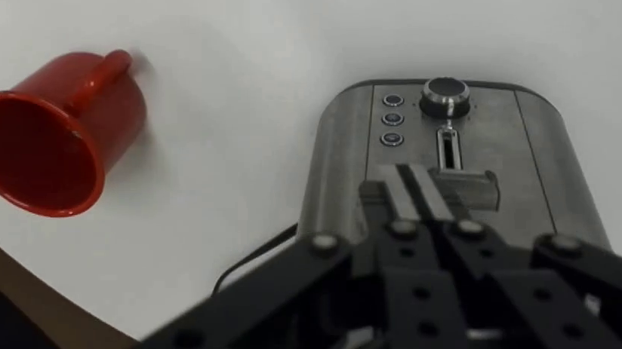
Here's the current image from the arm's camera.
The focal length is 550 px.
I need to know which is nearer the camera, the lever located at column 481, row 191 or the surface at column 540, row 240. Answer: Going with the surface at column 540, row 240.
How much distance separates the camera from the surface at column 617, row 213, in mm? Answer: That's 385 mm.
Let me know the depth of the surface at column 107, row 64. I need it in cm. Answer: 35.8 cm.
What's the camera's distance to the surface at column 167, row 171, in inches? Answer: 17.0 in, roughly.
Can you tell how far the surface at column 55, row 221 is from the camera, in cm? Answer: It's roughly 48.6 cm from the lens.
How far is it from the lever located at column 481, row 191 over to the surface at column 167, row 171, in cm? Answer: 25.8 cm or so.
